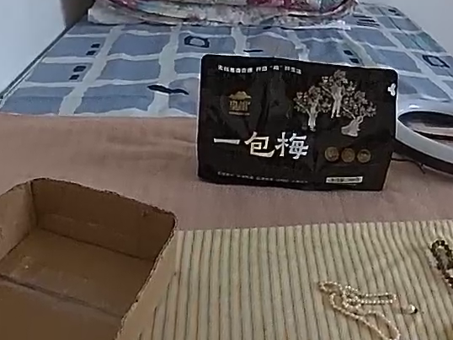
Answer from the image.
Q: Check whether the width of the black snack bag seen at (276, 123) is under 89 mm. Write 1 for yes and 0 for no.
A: 0
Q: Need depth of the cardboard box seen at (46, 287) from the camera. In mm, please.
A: 462 mm from the camera.
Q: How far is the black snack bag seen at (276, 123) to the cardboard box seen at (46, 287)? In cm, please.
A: About 31.8 cm apart.
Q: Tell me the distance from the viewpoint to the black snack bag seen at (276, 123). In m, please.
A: Close to 0.591 m.
